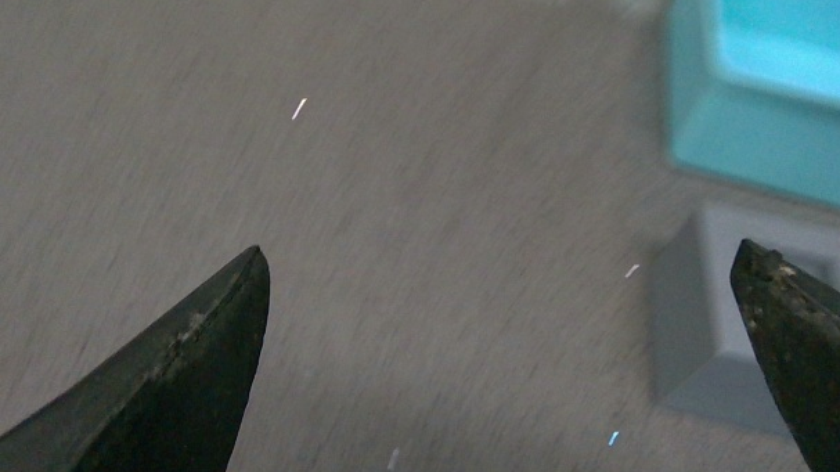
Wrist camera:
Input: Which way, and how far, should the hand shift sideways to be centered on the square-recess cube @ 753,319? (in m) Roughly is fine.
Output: right: 0.04
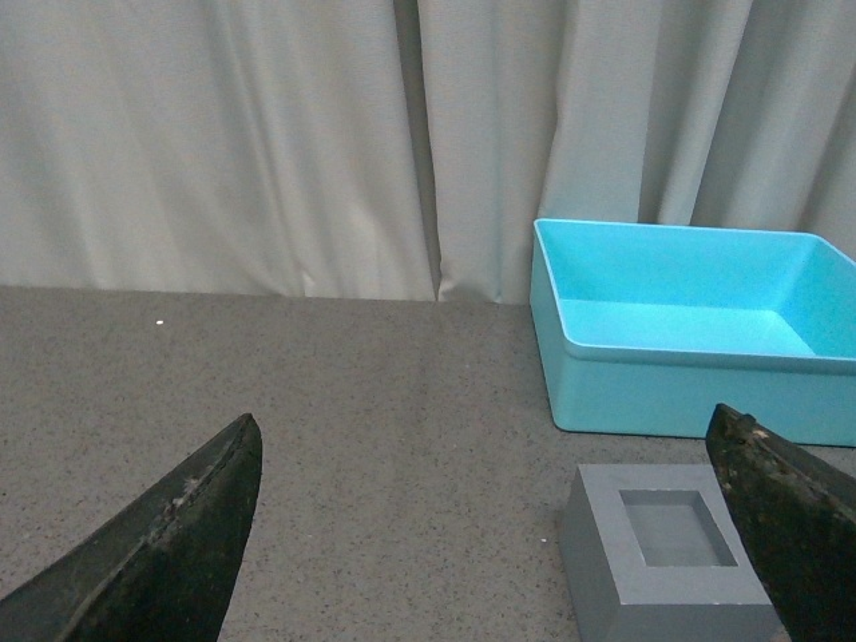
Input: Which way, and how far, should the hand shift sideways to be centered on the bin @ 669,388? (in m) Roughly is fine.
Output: right: 0.18
